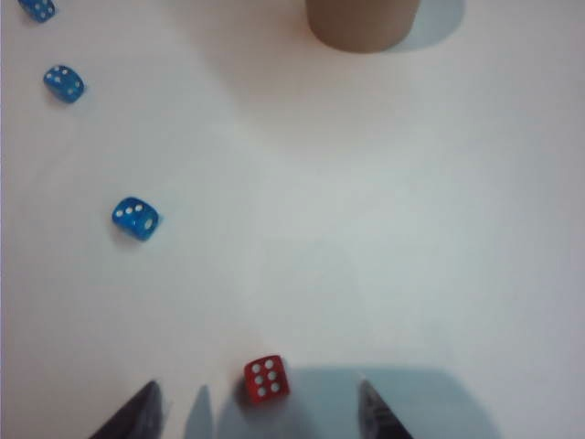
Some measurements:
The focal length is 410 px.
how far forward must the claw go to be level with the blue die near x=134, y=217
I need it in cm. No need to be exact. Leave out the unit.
6
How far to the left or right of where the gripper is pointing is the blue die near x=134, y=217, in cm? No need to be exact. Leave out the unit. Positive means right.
-5
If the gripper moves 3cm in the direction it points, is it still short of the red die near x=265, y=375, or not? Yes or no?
no
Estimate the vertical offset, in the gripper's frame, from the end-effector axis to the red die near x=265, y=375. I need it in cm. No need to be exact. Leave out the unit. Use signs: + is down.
2
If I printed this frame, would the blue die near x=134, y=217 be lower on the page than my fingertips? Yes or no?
no
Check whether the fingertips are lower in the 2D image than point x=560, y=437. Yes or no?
no
